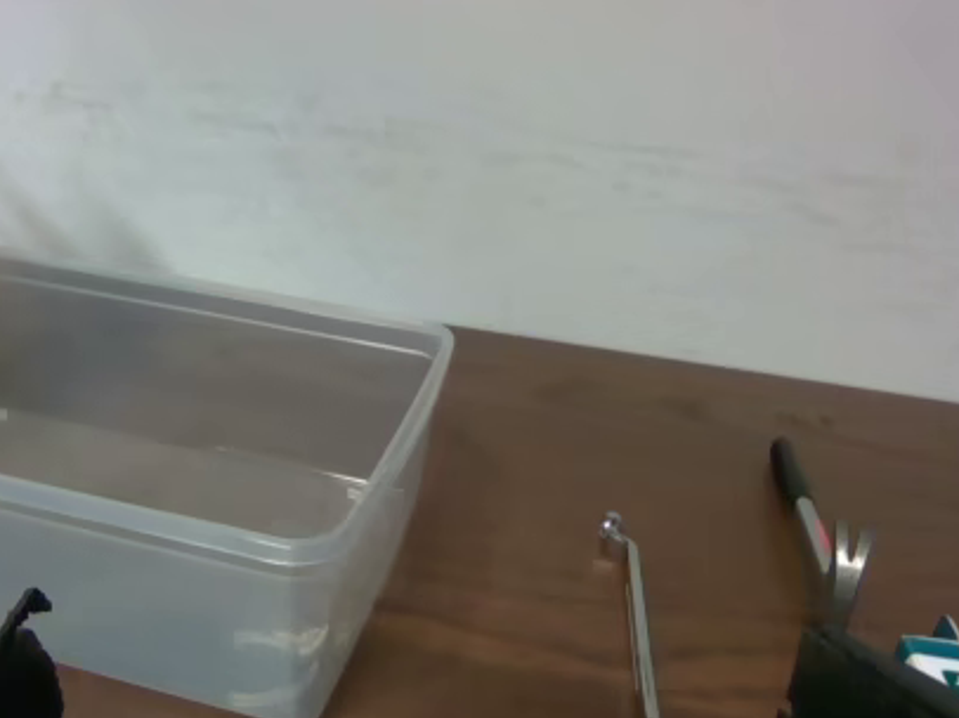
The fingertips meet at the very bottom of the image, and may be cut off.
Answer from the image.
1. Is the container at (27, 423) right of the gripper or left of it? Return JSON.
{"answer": "left"}
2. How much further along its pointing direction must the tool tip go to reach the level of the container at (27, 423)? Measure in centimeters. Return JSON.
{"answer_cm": 33.7}
